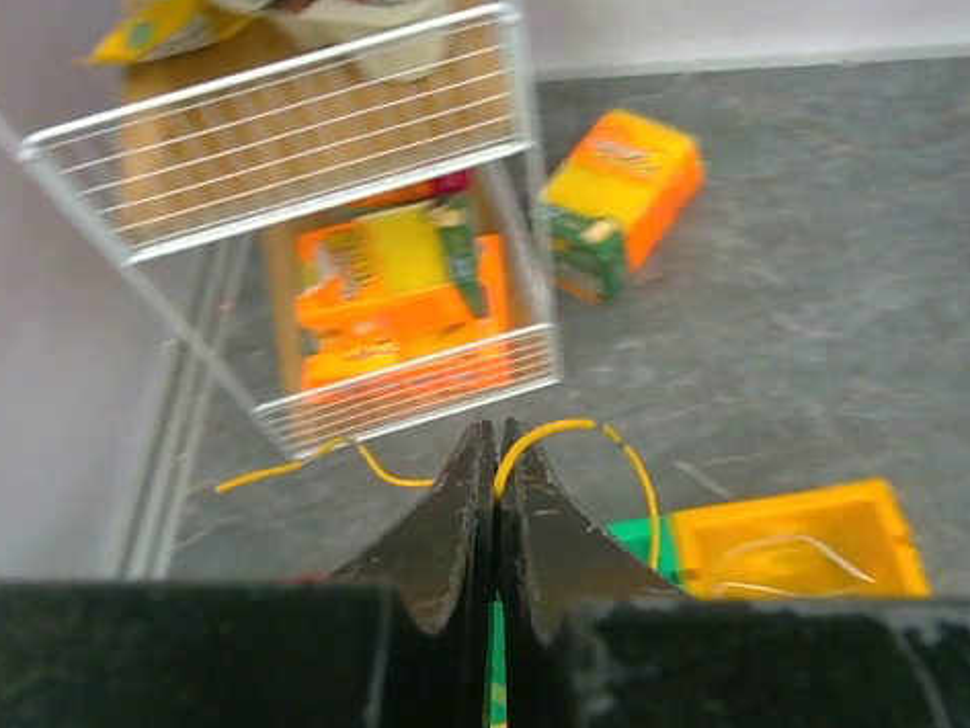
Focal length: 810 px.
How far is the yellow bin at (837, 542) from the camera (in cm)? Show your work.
Real span ≈ 12.1 cm
Edges: (678, 541), (911, 538)
Span in the image = √((911 - 678)² + (541 - 538)²) = 233 px
Distance = focal length × real span / span in the image = 810 × 12.1 / 233 = 42.1 cm
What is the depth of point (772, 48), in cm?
70.9
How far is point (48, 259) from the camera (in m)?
0.547
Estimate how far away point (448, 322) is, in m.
0.536
